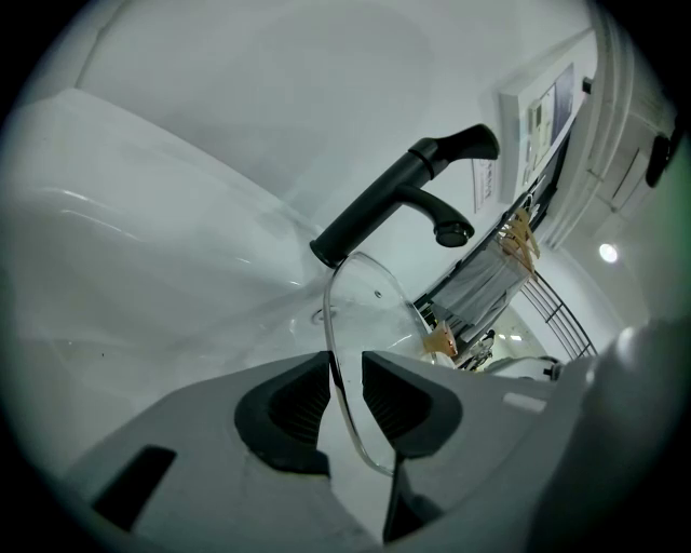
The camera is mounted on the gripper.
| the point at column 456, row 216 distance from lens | 10 cm. |
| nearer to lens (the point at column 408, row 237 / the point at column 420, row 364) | The point at column 420, row 364. |
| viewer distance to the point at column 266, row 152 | 16 cm. |
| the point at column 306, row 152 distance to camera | 18 cm. |
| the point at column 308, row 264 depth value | 16 cm. |
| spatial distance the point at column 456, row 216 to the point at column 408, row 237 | 30 cm. |
